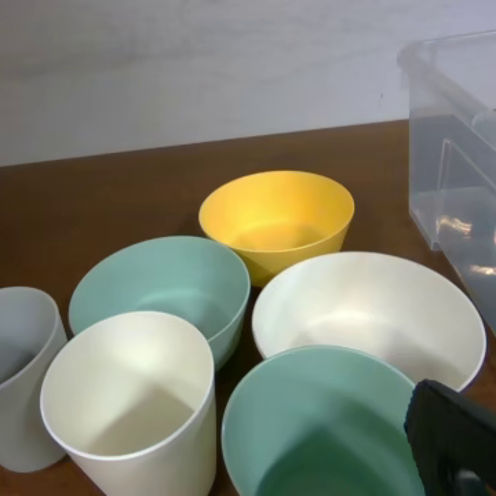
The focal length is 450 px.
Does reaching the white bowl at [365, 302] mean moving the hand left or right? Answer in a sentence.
With respect to the fingers, the white bowl at [365, 302] is located on the right.
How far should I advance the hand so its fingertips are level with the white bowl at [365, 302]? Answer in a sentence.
In the pointing direction, the distance still to close between the jaws and the white bowl at [365, 302] is 17.9 centimeters.
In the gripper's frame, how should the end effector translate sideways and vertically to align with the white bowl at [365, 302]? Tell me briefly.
It's 11.0 centimeters right and 8.9 centimeters down.
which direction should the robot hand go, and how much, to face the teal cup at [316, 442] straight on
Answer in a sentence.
To point right at the teal cup at [316, 442], I need to shift 5.6 centimeters right and 10.5 centimeters down.
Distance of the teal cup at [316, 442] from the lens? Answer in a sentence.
In this image, the depth of the teal cup at [316, 442] is roughly 21.4 centimeters.
